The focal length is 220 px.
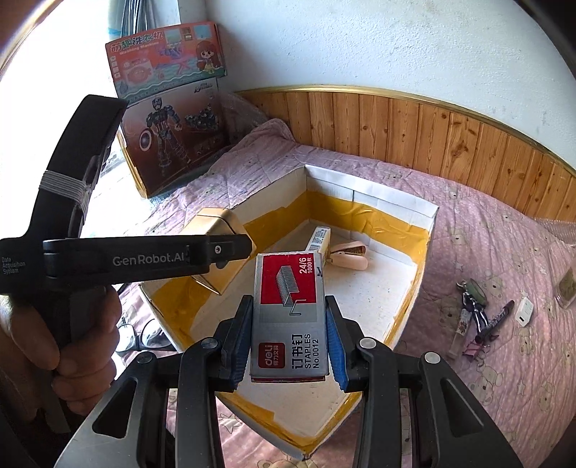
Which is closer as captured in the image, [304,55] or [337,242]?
[337,242]

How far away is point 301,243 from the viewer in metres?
0.381

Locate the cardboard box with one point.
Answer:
[432, 216]

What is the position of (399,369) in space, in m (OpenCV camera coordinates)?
(0.040, 0.045, 0.063)

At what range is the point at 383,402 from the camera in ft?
0.150

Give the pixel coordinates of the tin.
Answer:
(216, 230)

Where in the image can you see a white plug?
(524,311)

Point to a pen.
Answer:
(500,317)

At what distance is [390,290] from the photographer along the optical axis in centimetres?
29.2

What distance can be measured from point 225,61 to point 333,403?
1113 millimetres

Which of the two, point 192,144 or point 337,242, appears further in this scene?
point 192,144

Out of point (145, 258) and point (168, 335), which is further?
point (168, 335)

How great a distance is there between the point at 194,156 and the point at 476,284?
3.007 feet

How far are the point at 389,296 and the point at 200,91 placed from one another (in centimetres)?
87.6

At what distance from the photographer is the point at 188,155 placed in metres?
0.724

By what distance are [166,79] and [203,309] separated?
0.768m

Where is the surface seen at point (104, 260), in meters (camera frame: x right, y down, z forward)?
(-0.071, 0.006, 0.064)

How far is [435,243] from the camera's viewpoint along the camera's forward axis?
0.347m

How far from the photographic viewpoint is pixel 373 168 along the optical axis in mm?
573

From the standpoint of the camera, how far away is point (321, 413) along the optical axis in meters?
0.186

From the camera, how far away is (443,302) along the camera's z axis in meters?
0.261
